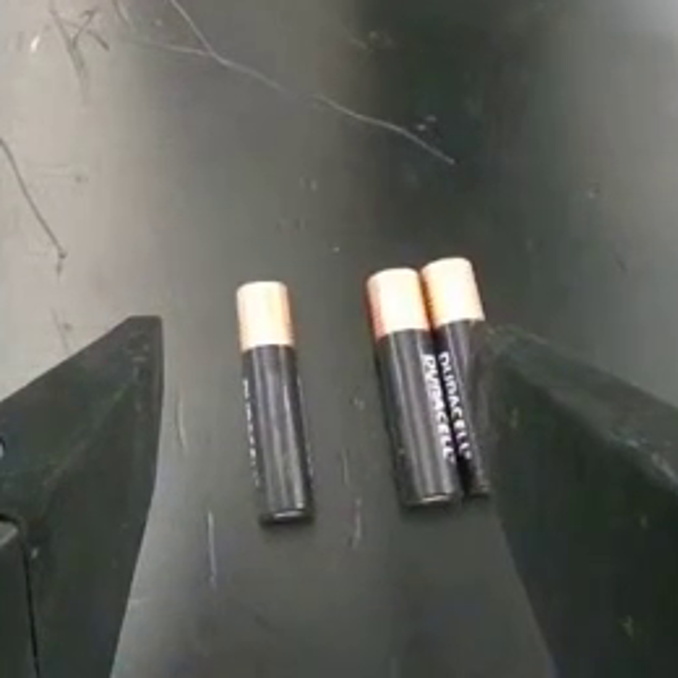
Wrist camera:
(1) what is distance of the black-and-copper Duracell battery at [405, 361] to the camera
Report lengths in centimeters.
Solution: Somewhere near 16.5 centimeters.
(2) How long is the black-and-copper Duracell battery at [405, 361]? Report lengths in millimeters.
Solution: Roughly 46 millimeters.
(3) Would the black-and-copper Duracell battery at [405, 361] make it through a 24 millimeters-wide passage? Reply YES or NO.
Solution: YES
